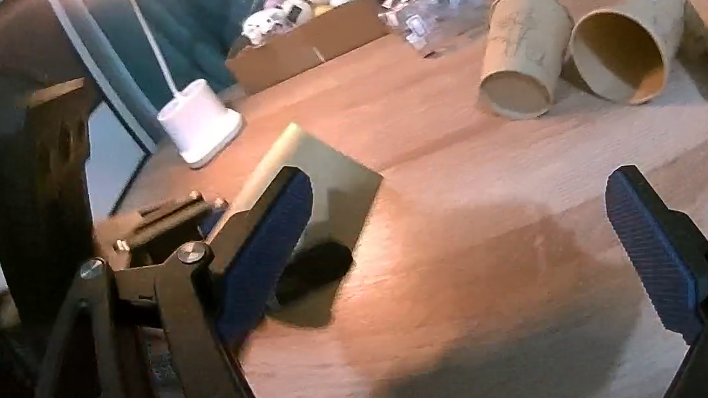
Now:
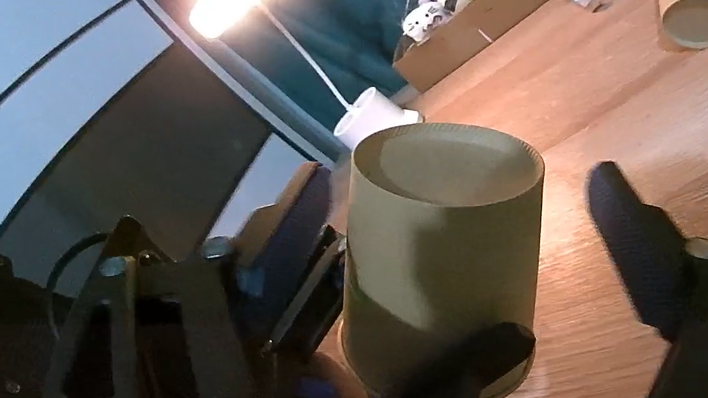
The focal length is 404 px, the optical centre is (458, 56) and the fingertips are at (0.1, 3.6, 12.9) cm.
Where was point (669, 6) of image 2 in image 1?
[489, 74]
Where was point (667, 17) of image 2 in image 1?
[486, 83]
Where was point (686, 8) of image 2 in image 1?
[507, 79]
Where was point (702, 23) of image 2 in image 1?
[520, 96]
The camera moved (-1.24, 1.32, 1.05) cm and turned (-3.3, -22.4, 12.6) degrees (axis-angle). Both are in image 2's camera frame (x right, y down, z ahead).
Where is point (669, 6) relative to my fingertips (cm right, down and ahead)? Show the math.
In image 1: (489, 74)
Lens distortion: too large to triangulate
Estimated depth ≈ 23.4 cm
Right of the camera ≈ 13.6 cm
Down from the camera ≈ -3.2 cm
Offset = (right, down, depth) - fingertips = (13.6, -3.2, 23.4) - (0.1, 3.6, 12.9) = (13.5, -6.8, 10.5) cm
Would the fingertips close on that exact spot? no
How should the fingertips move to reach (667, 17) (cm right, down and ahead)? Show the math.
In image 1: (486, 83)
Lens distortion: too large to triangulate
Estimated depth ≈ 24.2 cm
Right of the camera ≈ 13.8 cm
Down from the camera ≈ -2.6 cm
Offset = (right, down, depth) - fingertips = (13.8, -2.6, 24.2) - (0.1, 3.6, 12.9) = (13.7, -6.2, 11.3) cm
Would the fingertips close on that exact spot? no
